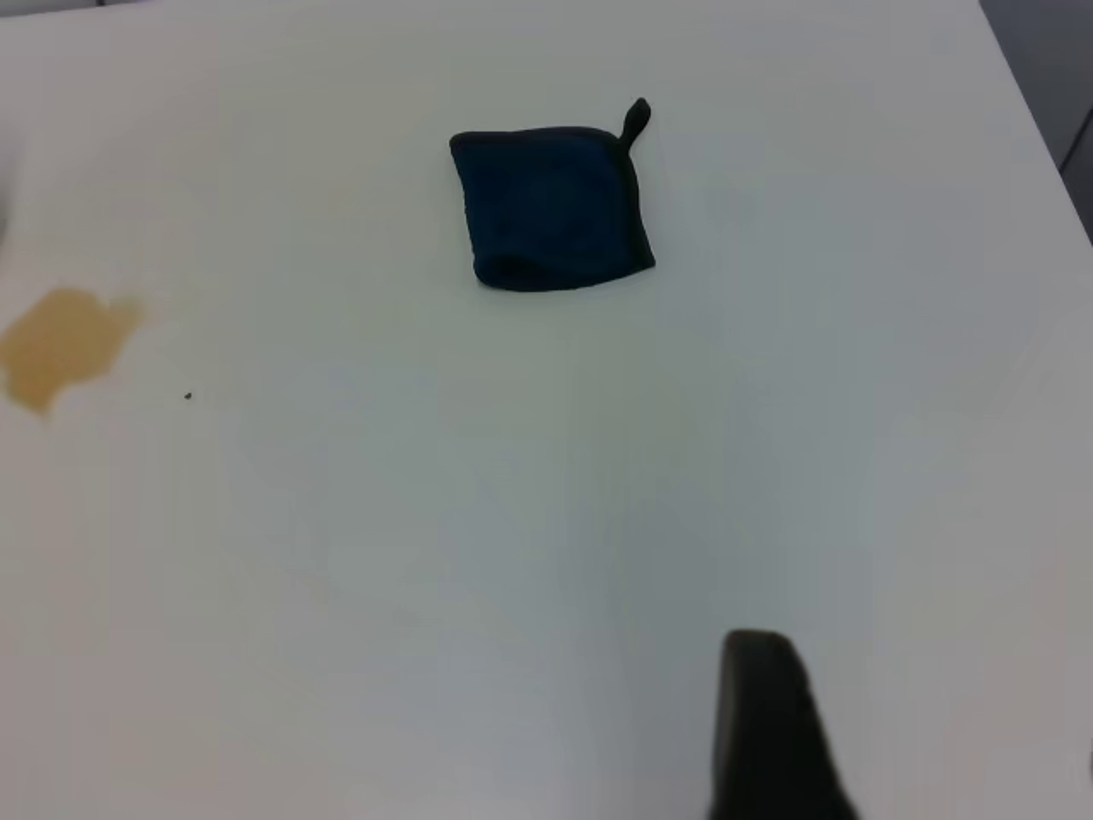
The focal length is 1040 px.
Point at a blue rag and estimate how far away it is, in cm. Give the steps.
Position in the image: (550, 205)
Opposite edges: (466, 221), (637, 188)
Apparent span = sqrt((637 - 466)**2 + (221 - 188)**2) = 174 px
True span ~ 10.6 cm
Depth = focal length * true span / apparent span = 1040 * 10.6 / 174 = 63.4 cm
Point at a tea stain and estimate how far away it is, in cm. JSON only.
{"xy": [67, 342], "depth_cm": 59.9}
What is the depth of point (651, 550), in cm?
52.2
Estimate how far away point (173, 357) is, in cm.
59.1
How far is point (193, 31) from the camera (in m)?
0.72
